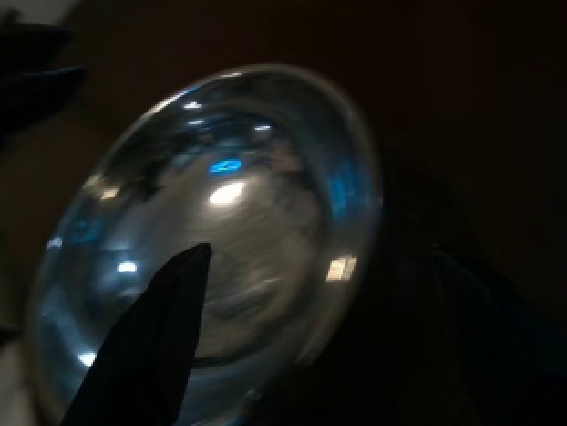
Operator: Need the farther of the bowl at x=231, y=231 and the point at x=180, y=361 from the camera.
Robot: The bowl at x=231, y=231.
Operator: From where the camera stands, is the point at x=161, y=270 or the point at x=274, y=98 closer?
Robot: The point at x=161, y=270, it seems.
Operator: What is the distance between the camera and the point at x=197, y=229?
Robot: Roughly 0.186m.
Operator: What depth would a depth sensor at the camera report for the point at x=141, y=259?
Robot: About 0.205m from the camera.
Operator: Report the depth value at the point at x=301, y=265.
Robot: Looks like 0.154m.
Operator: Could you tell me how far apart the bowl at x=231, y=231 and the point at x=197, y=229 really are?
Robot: ~0.018m
